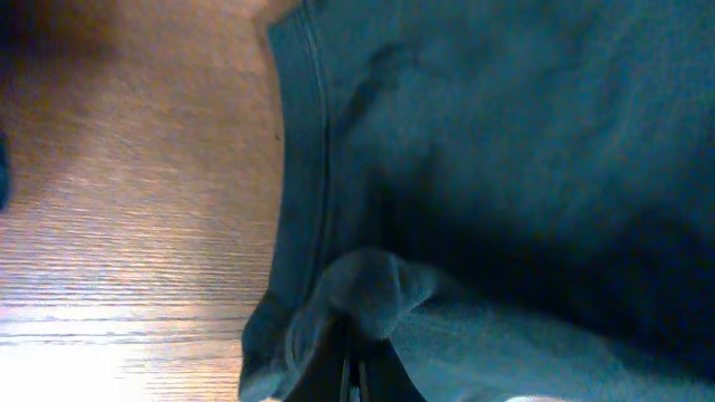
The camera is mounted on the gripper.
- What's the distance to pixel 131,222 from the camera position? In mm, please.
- 167mm
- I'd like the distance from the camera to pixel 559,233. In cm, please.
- 20cm
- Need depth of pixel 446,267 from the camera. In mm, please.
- 195mm
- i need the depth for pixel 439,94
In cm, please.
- 18cm
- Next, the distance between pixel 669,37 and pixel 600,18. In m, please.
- 0.04m
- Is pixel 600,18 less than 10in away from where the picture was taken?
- yes
